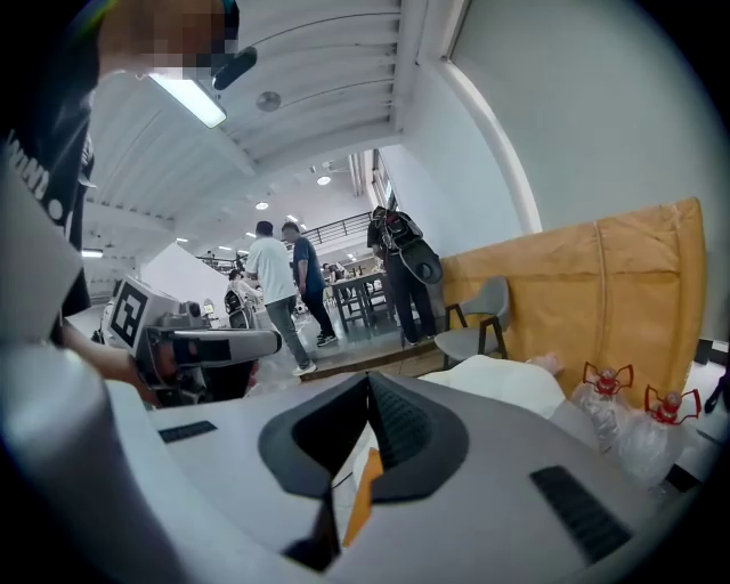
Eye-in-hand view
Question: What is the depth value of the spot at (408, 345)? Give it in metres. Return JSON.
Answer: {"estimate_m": 1.77}

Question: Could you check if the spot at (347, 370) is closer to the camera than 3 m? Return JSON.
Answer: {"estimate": true}

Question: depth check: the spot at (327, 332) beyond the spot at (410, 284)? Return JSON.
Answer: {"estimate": true}

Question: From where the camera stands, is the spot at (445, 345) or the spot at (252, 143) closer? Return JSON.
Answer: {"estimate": "spot at (445, 345)"}

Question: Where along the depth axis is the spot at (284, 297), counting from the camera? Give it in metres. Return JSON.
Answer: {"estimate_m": 1.65}

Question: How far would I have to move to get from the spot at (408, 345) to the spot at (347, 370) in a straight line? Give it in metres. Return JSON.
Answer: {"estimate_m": 0.71}

